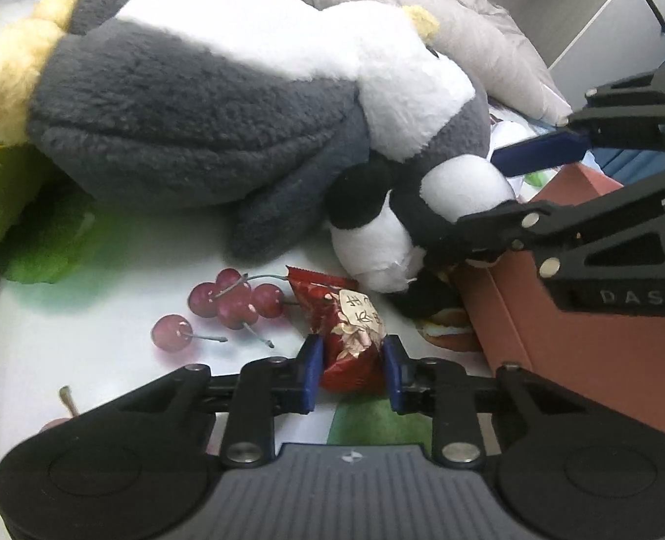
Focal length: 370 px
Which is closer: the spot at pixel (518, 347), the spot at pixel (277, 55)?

the spot at pixel (277, 55)

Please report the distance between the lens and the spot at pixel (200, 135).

11.7 centimeters

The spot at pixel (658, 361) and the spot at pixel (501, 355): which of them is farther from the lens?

the spot at pixel (501, 355)

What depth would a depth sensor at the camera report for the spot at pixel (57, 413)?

11.0 centimeters

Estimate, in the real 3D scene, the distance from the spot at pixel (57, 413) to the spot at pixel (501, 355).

24.0 centimeters

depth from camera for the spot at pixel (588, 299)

9.1 centimeters

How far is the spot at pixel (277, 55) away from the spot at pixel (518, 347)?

20.1 centimeters

